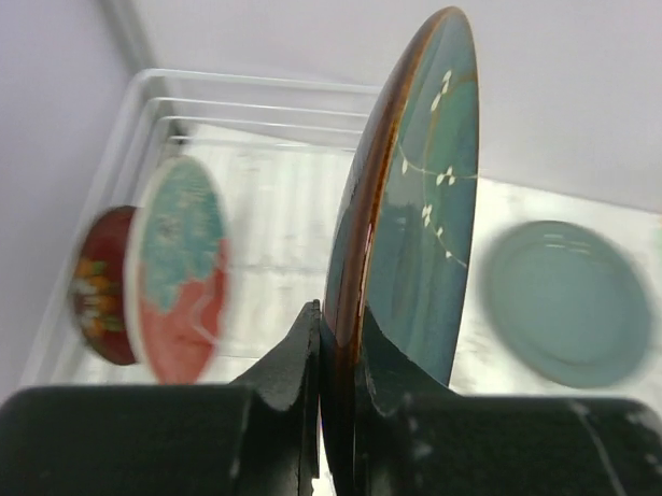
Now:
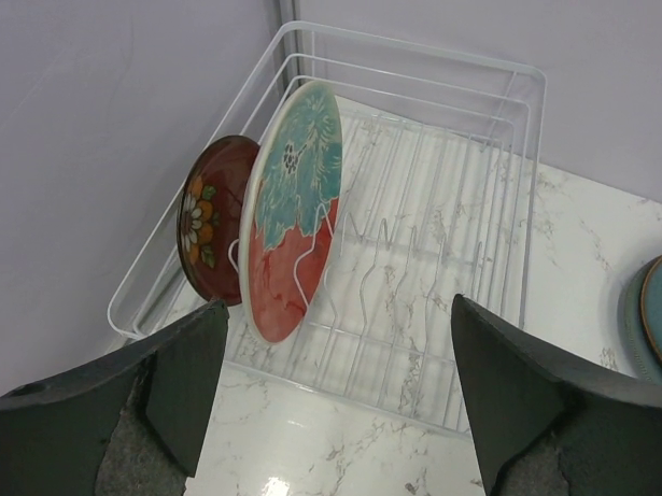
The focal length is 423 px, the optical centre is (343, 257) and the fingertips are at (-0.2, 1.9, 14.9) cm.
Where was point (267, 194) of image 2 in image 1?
[149, 269]
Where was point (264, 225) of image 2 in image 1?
[153, 295]
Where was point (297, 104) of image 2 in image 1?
[165, 184]
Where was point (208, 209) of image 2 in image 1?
[102, 282]
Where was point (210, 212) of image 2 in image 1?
[106, 284]
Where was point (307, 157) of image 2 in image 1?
[184, 216]
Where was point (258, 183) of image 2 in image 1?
[137, 268]
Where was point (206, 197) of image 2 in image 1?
[97, 272]
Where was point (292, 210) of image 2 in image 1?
[179, 267]
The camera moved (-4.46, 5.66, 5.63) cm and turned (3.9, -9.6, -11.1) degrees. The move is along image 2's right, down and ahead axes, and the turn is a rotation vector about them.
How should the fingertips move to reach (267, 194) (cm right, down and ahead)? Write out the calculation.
Same point in image 1: (149, 269)
Lens distortion: small
Corrected for the turn = (149, 269) rotated by (-3.9, 9.6, 11.1) degrees = (227, 267)
Shift in y = 267 − 194 = 73 px
Pixels from centre = 267 − 257 = 10 px
Depth = (focal length × move down − pixels from centre × move ahead) / shift = (423 × 5.66 − 10 × 5.63) / 73 = (2394.18 − 56.3) / 73 = 2337.88 / 73 = 32.0 cm
Right of the camera = (x − centre x) × depth / focal length = (267 − 343) × 32.0 / 423 = -5.7 cm
Down from the camera = (y − centre y) × depth / focal length = (194 − 257) × 32.0 / 423 = -4.8 cm
Offset = (right, down, depth) − fingertips = (-5.7, -4.8, 32.0) − (-0.2, 1.9, 14.9) = (-5.5, -6.7, 17.1) cm
If I closed now, would that point be between the fingertips? no
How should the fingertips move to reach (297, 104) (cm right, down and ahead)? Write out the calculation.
Same point in image 1: (165, 184)
Lens distortion: small
Corrected for the turn = (165, 184) rotated by (-3.9, 9.6, 11.1) degrees = (258, 192)
Shift in y = 192 − 104 = 88 px
Pixels from centre = 192 − 257 = -65 px
Depth = (focal length × move down − pixels from centre × move ahead) / shift = (423 × 5.66 − (-65) × 5.63) / 88 = (2394.18 − (-365.95)) / 88 = 2760.13 / 88 = 31.4 cm
Right of the camera = (x − centre x) × depth / focal length = (297 − 343) × 31.4 / 423 = -3.4 cm
Down from the camera = (y − centre y) × depth / focal length = (104 − 257) × 31.4 / 423 = -11.4 cm
Offset = (right, down, depth) − fingertips = (-3.4, -11.4, 31.4) − (-0.2, 1.9, 14.9) = (-3.2, -13.3, 16.5) cm
If I closed now, would that point be between the fingertips? no
